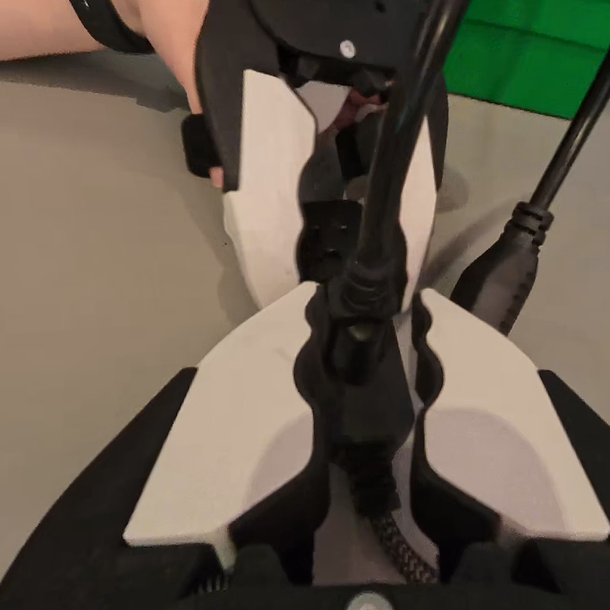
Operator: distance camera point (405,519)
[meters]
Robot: 0.160 m
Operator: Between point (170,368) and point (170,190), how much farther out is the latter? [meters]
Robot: 0.057 m
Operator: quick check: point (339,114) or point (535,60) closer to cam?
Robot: Point (339,114)
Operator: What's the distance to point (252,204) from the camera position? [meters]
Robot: 0.161 m
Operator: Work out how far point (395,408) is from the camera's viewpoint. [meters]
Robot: 0.156 m
